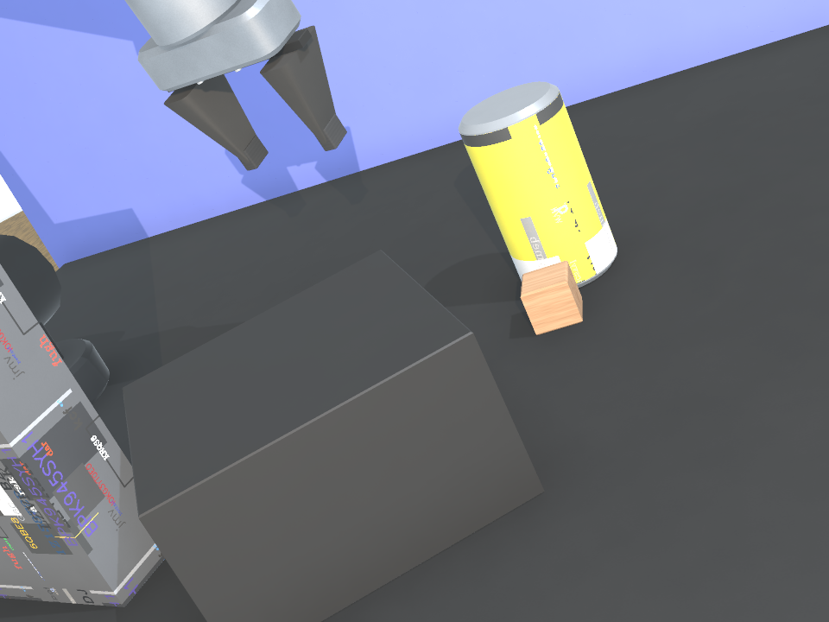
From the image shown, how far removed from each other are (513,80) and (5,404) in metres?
0.627

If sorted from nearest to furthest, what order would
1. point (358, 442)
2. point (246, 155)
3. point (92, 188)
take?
point (358, 442)
point (246, 155)
point (92, 188)

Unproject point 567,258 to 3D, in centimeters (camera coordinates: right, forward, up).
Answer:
(9.6, 65.2, 3.3)

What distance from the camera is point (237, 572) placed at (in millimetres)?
460

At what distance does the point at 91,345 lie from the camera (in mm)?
858

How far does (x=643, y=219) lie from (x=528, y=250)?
10.4cm

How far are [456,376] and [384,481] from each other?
2.27 inches

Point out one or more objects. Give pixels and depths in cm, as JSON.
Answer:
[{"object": "can", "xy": [538, 181], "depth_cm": 63.0}, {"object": "cube", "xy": [552, 298], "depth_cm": 61.9}]

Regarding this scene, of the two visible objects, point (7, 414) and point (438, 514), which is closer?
point (438, 514)

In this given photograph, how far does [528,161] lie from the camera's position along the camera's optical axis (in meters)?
0.624

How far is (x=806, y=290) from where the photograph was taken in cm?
55.5

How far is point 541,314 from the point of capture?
62.5 centimetres

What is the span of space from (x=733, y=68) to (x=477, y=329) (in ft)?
1.292

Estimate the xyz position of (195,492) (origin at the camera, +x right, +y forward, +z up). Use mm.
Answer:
(-93, 443, -77)

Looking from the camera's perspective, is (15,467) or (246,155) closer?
(15,467)

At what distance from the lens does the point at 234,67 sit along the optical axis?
0.635m

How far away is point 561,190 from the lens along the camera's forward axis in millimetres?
635

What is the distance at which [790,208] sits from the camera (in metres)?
0.641
